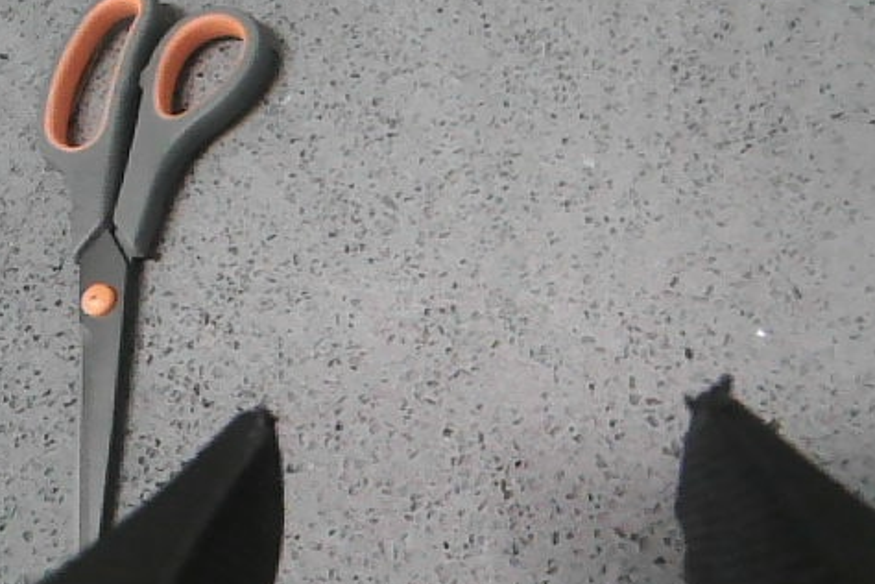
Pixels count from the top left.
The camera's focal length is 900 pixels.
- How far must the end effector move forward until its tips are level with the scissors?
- 18.4 cm
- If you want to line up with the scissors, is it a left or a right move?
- left
